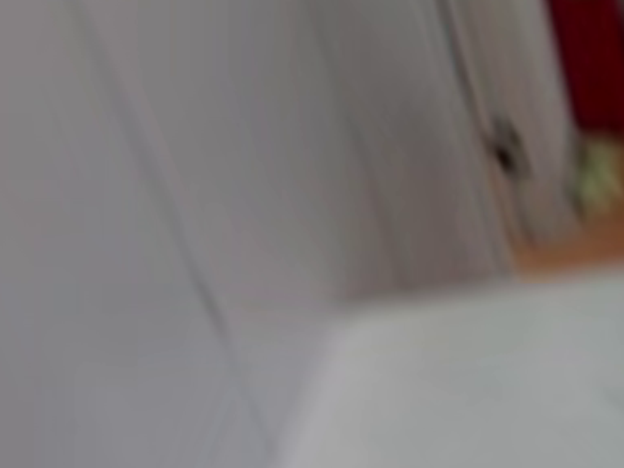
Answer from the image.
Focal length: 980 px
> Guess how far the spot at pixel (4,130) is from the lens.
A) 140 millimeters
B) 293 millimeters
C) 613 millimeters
C)
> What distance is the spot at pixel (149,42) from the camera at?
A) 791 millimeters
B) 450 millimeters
A)
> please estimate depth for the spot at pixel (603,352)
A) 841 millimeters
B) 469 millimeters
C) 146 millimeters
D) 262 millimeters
A)
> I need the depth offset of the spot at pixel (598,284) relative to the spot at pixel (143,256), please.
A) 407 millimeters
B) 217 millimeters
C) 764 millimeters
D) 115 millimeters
B)
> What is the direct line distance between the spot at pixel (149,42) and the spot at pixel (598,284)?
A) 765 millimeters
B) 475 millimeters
B)
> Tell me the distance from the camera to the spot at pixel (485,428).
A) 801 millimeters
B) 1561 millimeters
A)
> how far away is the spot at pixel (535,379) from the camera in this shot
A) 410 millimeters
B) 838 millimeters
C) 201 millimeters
B)
